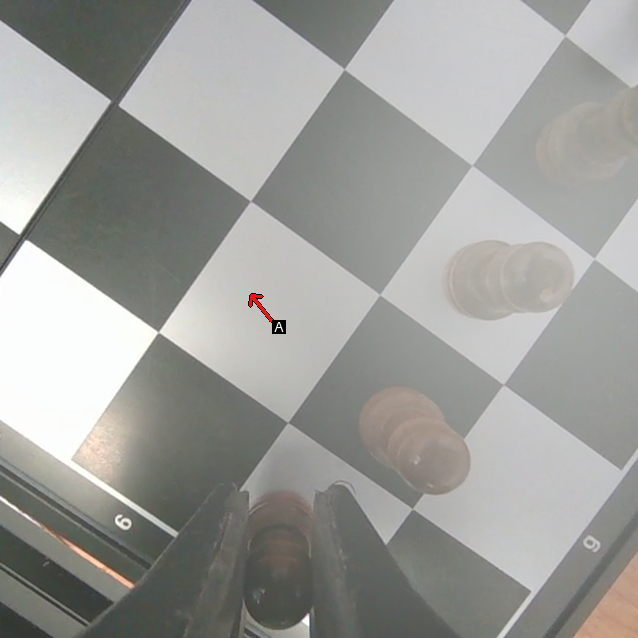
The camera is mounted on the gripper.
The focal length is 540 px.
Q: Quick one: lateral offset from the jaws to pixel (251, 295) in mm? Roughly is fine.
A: 7 left
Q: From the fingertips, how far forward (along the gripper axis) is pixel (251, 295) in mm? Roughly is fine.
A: 27
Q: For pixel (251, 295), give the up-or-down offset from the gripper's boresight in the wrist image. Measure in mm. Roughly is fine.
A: 31 up
